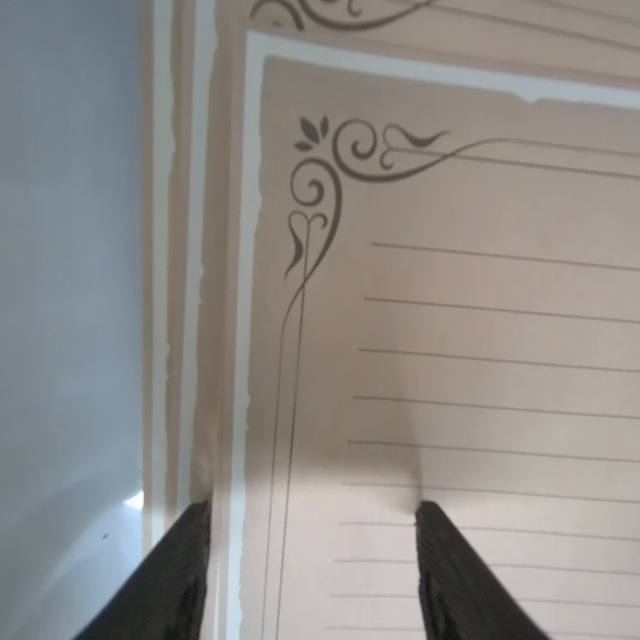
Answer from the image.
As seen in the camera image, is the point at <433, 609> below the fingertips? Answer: yes
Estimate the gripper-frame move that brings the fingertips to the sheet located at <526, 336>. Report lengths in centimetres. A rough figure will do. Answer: 5 centimetres to the right; 5 centimetres up; 1 centimetre forward
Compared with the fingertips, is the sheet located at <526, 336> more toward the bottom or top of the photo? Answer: top
